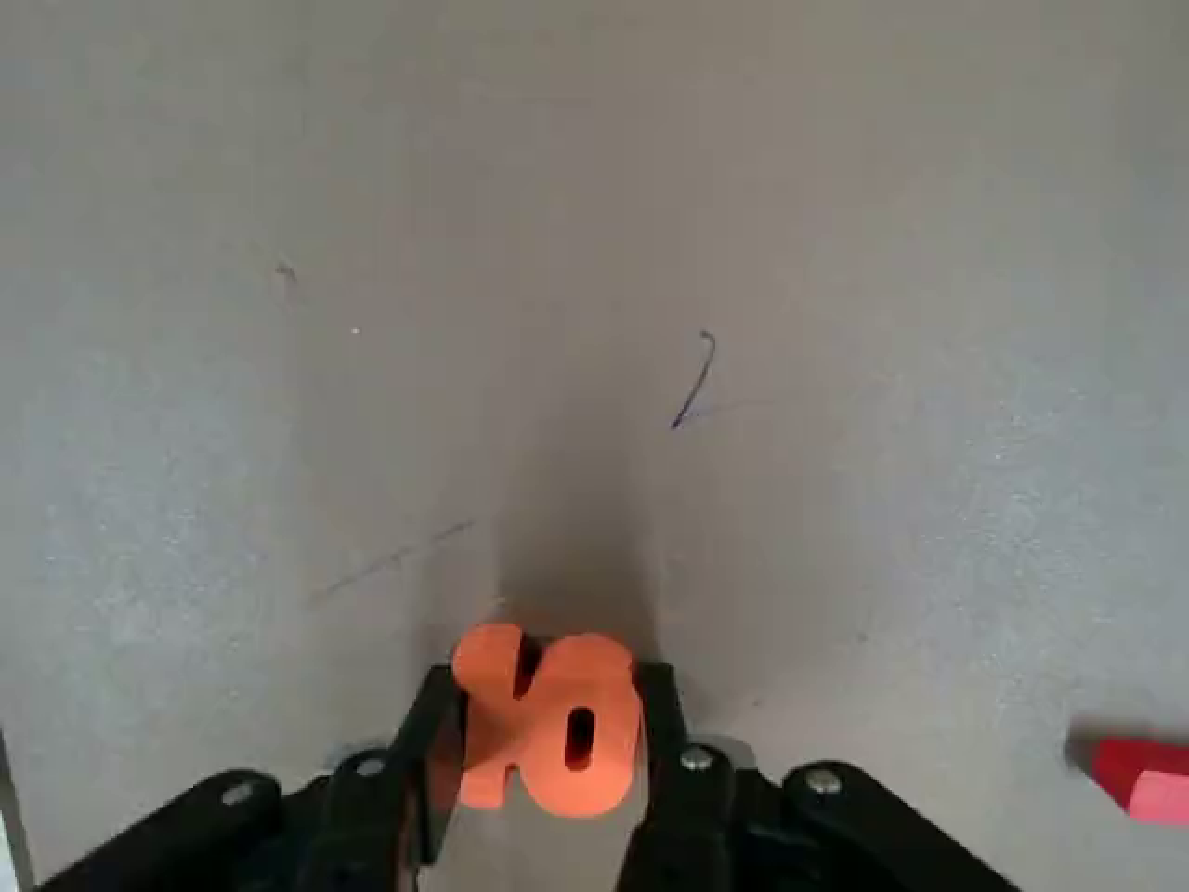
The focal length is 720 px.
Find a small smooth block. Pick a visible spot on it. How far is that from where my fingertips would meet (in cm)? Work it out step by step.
Where the fingertips would meet: pixel (557, 701), depth ≈ 15.6 cm
Small smooth block: pixel (1141, 772), depth ≈ 14.8 cm
Ahead = object depth − fingertip depth = 14.8 − 15.6 = -0.8 cm
Right of the fingertips ≈ 12.2 cm
Down from the fingertips ≈ 1.2 cm
Straight-line distance = √(ahead² + right² + down²) = √((-0.8)² + 12.2² + 1.2²) = 12.3 cm
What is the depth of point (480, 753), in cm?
14.7
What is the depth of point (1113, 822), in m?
0.16
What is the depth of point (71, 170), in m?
0.14
